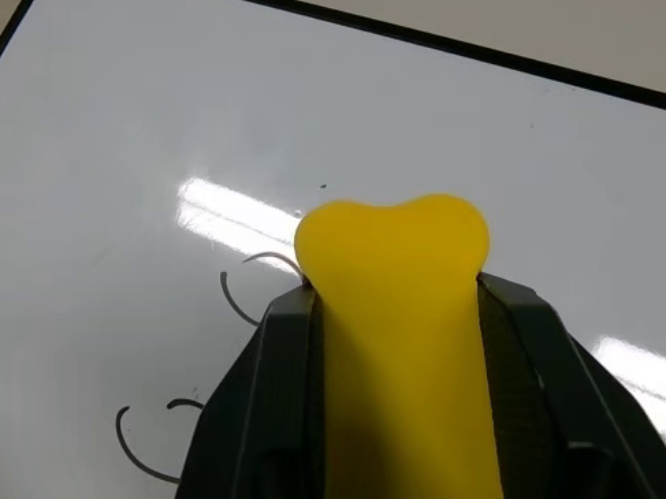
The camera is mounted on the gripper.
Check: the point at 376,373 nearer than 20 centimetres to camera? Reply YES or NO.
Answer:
YES
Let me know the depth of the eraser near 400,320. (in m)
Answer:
around 0.096 metres
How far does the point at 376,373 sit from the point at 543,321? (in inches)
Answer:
around 1.2 inches
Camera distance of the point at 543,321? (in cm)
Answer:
around 7.6 centimetres
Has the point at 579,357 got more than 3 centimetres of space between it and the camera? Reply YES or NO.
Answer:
YES
